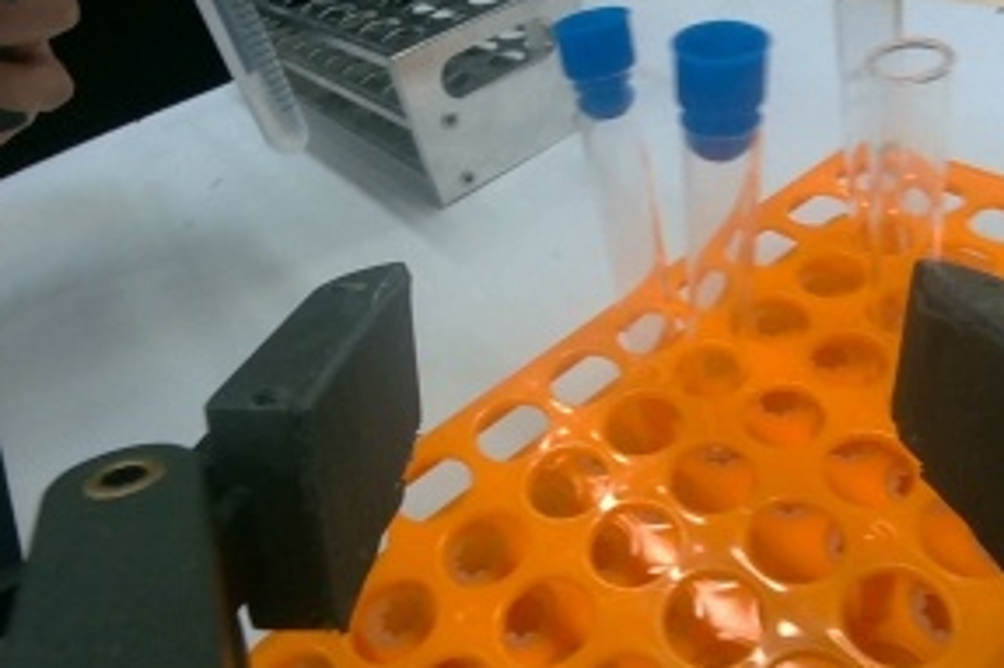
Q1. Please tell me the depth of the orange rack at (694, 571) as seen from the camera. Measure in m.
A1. 0.147 meters

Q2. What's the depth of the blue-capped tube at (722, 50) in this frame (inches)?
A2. 4.9 inches

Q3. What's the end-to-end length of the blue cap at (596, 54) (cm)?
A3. 2.1 centimeters

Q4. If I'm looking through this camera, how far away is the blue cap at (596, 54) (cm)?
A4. 15.4 centimeters

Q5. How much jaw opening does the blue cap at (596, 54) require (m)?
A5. 0.014 meters

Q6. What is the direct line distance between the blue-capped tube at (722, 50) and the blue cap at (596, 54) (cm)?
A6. 3.6 centimeters

